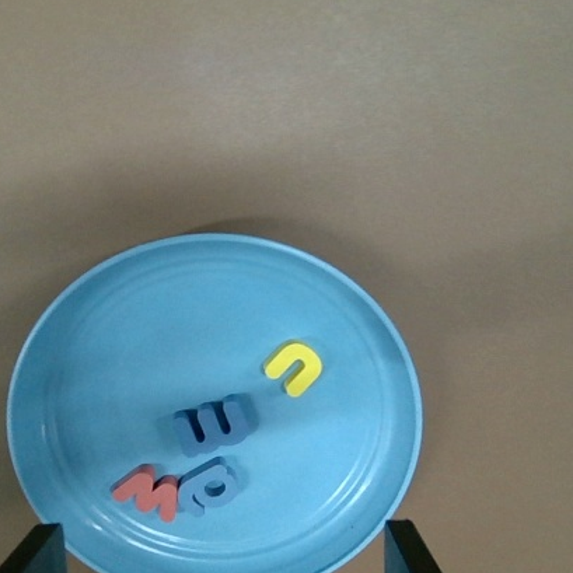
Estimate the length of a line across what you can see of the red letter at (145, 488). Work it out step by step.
Physical size ≈ 3.1 cm
Edges: (123, 478), (177, 502)
Apparent size = √((177 − 123)² + (502 − 478)²) = 59 px
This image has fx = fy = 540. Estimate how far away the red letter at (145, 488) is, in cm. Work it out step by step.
Distance from the camera = focal length × physical size / apparent size = 540 × 3.1 / 59 = 28.4 cm
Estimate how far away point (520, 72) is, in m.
0.236
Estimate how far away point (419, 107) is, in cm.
23.9
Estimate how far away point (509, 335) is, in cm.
27.3
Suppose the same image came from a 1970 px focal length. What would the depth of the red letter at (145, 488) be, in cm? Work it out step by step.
Distance from the camera = focal length × physical size / apparent size = 1970 × 3.1 / 59 = 103.5 cm
